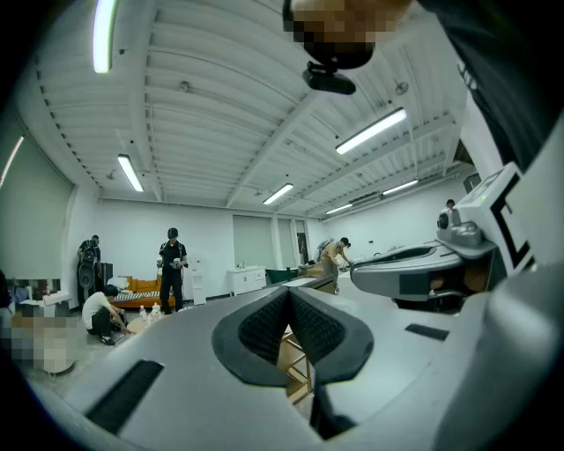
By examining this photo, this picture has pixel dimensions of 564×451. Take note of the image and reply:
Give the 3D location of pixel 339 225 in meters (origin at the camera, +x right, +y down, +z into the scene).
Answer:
(2.453, 0.047, 5.932)

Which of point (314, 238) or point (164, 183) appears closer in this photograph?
point (164, 183)

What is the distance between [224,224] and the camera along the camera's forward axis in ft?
12.549

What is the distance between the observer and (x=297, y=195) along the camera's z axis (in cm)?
412.6

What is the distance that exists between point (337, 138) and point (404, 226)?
4.458 m

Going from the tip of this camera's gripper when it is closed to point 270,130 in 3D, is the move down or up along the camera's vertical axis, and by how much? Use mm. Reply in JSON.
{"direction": "up", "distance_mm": 1433}

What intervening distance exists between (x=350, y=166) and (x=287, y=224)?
3.335 metres

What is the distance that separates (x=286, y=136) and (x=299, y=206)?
3.480 metres

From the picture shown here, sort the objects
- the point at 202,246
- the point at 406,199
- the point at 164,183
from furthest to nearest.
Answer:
the point at 406,199, the point at 202,246, the point at 164,183

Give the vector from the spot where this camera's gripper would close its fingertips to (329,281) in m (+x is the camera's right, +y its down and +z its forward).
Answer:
(0.518, 0.658, 1.429)

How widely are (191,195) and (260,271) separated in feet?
9.512

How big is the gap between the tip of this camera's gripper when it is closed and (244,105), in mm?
1964

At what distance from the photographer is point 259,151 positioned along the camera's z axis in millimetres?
2107

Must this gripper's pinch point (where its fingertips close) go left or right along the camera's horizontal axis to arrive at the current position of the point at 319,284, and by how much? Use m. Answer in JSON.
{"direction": "right", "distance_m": 0.362}

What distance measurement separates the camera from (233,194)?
3223 millimetres

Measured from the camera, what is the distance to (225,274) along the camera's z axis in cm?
346.0

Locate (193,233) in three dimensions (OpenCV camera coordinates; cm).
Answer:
(-252.5, 26.7, 320.1)

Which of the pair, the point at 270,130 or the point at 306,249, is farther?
the point at 306,249

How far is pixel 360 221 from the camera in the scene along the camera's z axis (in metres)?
5.343

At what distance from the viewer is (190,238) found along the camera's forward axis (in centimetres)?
313.1

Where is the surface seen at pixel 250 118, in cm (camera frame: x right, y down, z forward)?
(-47.5, -140.4, 147.3)

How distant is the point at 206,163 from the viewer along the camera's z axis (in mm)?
2150

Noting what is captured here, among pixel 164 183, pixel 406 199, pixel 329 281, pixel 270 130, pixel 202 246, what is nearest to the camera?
pixel 329 281

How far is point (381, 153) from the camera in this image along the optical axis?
2.202 meters

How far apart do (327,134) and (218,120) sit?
1641 millimetres

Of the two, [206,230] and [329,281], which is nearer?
[329,281]

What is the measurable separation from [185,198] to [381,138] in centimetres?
476.5
